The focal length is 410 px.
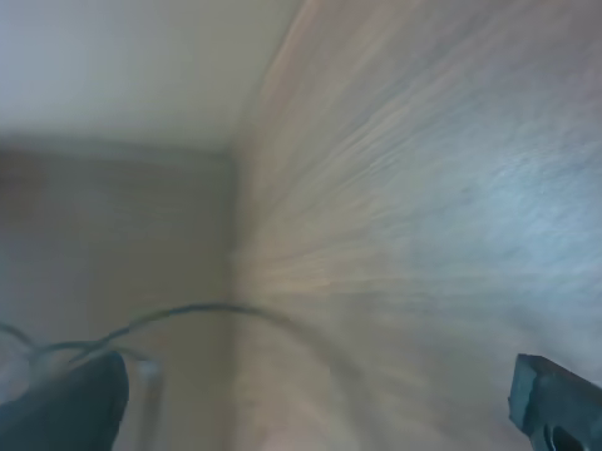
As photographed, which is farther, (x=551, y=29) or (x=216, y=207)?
(x=216, y=207)

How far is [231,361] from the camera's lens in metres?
0.982

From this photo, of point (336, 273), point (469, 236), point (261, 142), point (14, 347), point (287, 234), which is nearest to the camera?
point (469, 236)

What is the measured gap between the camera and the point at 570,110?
0.175 metres

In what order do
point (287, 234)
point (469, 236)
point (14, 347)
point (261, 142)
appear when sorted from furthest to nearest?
1. point (14, 347)
2. point (261, 142)
3. point (287, 234)
4. point (469, 236)

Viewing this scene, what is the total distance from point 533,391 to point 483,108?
18.4cm

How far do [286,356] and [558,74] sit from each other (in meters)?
0.484

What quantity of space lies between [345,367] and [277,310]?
237 mm

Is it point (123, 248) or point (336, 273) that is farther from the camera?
point (123, 248)

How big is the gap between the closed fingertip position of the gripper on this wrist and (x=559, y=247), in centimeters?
14.4

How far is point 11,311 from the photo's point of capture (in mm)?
913

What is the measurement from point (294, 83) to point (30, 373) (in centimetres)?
83.9

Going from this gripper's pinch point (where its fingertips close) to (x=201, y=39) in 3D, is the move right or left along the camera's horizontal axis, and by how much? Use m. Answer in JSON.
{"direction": "left", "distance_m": 0.159}

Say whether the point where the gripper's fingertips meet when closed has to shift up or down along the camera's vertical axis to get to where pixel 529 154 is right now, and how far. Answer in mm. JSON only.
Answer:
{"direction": "up", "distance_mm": 70}

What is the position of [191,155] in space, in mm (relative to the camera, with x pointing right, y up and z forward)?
(-285, 182, 1083)

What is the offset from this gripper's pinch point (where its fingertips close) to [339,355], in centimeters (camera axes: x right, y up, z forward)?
(3.3, -9.5, 31.1)

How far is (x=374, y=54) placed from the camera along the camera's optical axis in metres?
0.351

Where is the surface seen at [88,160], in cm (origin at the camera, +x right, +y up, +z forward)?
(-51.0, 15.6, 100.6)

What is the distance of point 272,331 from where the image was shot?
644 mm

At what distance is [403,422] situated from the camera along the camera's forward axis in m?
0.297

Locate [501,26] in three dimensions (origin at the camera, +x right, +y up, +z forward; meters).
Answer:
(0.110, 0.109, 0.215)

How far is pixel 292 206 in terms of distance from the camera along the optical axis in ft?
1.839

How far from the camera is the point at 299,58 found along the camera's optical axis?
21.69 inches

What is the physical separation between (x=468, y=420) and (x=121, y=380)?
0.212 meters

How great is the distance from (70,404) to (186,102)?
2.738 feet

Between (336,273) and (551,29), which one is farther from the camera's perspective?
(336,273)

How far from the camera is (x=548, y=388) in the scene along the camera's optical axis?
0.261 feet
